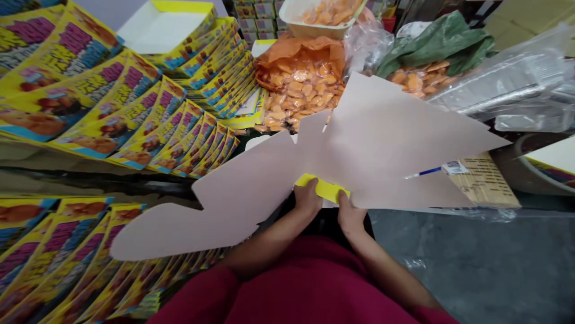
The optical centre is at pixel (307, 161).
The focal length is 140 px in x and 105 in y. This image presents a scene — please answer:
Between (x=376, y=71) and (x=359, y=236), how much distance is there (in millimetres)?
560

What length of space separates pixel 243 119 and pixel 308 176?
0.36m

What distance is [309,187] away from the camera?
0.32 metres

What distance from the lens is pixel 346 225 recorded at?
29.2cm

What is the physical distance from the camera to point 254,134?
1.740 ft

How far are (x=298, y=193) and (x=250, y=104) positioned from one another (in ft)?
1.61

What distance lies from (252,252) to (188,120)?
0.37 metres

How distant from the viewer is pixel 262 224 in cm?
30.4

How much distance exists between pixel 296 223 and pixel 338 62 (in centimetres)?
57.8

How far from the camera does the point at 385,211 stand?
1.00m

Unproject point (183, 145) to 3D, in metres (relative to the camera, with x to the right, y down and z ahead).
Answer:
(-0.258, -0.043, 0.298)

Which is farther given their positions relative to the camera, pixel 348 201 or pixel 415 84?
pixel 415 84

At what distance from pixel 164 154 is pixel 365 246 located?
45.3 centimetres

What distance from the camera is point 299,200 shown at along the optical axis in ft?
1.03

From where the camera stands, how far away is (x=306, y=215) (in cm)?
30.2

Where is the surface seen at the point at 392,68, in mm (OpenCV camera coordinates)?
(253, -360, 422)

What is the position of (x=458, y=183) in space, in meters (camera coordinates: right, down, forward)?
(0.394, 0.078, 0.371)

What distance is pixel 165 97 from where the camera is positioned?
0.24 m

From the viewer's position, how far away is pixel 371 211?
1.00 meters
